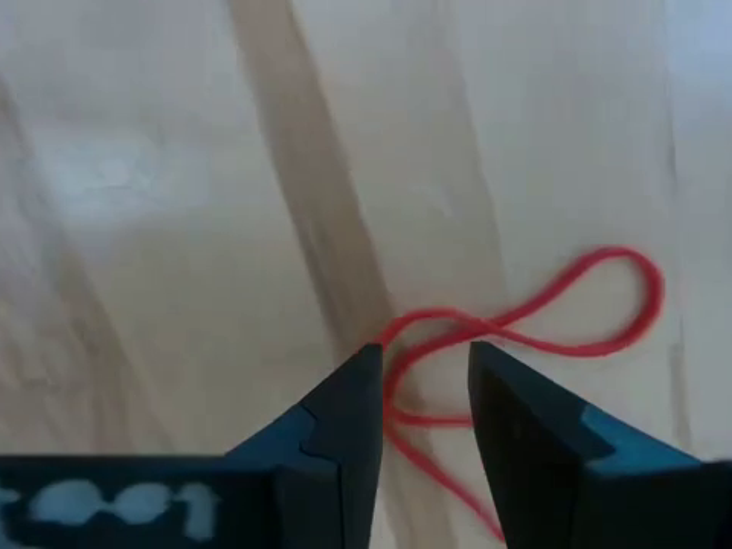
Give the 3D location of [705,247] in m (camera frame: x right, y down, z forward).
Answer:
(0.086, -0.007, 0.121)

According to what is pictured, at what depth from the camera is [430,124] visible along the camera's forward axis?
105 mm

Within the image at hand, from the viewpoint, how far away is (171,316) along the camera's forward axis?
0.353 ft

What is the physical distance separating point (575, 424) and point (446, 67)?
7.4cm

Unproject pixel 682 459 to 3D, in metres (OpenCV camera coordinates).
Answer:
(0.039, 0.023, 0.058)

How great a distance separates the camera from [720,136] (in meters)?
0.114

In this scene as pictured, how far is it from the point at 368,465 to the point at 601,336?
0.252ft

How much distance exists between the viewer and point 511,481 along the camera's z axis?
0.080 metres

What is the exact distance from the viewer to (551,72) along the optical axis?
106mm

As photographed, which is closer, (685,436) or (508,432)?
(508,432)

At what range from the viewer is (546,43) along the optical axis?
0.104 m

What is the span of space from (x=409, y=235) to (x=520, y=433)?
0.050 metres

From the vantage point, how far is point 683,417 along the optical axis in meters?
0.132

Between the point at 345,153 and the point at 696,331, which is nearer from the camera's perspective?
the point at 345,153

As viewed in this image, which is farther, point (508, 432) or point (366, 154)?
point (366, 154)

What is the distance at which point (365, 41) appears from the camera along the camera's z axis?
0.328 feet

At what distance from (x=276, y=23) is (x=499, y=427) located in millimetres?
87

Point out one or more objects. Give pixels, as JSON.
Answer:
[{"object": "twisted red rubber band", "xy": [565, 311]}]
